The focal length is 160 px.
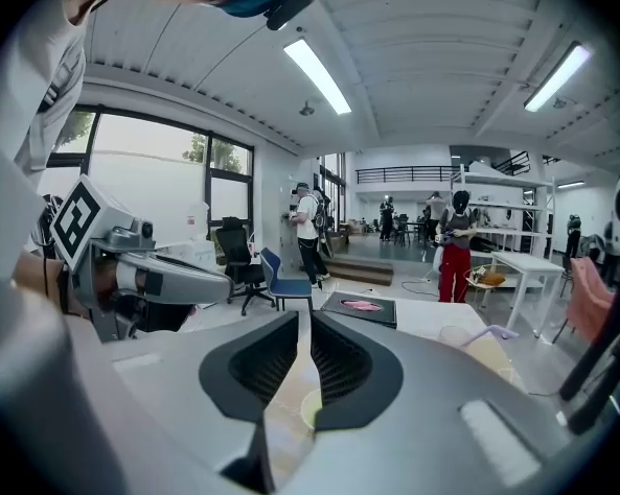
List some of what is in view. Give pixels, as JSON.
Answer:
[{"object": "straw", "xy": [497, 332]}, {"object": "cup", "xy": [462, 338]}]

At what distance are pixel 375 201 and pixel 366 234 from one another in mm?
1110

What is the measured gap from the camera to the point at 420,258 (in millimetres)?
2907

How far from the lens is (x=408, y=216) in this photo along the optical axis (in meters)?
4.53

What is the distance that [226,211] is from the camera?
8.395 ft

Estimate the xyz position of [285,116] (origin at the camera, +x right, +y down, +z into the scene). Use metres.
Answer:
(-0.396, -2.190, 2.161)

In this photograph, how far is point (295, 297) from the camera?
139.5cm

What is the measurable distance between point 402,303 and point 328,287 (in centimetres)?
196.3

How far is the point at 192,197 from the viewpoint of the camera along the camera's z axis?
205.7 cm

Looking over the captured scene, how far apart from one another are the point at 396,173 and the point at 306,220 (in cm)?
378.0

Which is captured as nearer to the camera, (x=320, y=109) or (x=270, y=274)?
(x=270, y=274)

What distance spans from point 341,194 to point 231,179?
3303 millimetres

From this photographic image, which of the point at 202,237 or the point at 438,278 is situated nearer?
the point at 202,237

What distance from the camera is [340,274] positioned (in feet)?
9.32

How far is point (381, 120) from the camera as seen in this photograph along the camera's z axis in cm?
213.3

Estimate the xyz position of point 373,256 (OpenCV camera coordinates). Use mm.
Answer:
(1352, 196, 3258)

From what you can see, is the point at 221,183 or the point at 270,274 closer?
the point at 270,274

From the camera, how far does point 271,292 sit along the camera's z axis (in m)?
1.40
